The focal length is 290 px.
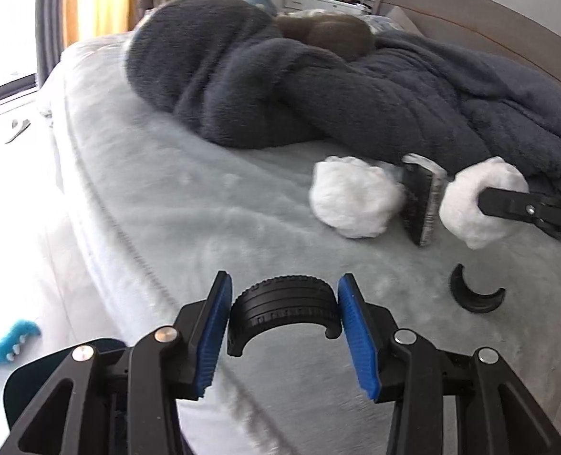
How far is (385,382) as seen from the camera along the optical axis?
0.216 ft

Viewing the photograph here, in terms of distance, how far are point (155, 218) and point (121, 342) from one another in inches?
6.94

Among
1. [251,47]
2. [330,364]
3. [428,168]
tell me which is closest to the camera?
[330,364]

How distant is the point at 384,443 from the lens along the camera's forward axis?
12.1cm

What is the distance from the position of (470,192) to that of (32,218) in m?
1.065

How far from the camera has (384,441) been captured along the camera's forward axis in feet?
0.398

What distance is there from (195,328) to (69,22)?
1.860 m

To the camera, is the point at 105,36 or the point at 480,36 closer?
the point at 105,36

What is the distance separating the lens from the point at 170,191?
0.803ft

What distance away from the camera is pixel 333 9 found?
1.709 m

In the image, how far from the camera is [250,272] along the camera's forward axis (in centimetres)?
19.6

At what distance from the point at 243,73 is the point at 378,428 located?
310 millimetres

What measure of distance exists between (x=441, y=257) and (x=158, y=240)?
242 millimetres

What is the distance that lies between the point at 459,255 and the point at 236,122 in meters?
0.261

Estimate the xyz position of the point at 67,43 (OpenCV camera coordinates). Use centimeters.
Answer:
(-121.6, -100.5, 107.7)

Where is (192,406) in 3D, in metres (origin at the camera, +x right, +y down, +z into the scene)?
(-0.056, 0.116, 0.157)

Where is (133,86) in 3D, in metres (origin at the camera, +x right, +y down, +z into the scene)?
(-0.193, -0.180, 0.316)

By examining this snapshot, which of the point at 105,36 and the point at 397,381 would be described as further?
the point at 105,36

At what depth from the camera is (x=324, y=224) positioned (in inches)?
9.59

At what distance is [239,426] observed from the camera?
13.2cm

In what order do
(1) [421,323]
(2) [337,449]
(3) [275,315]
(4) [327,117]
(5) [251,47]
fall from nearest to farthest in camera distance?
(3) [275,315] < (2) [337,449] < (1) [421,323] < (5) [251,47] < (4) [327,117]

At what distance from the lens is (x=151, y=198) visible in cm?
23.8

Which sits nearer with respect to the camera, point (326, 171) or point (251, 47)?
point (326, 171)
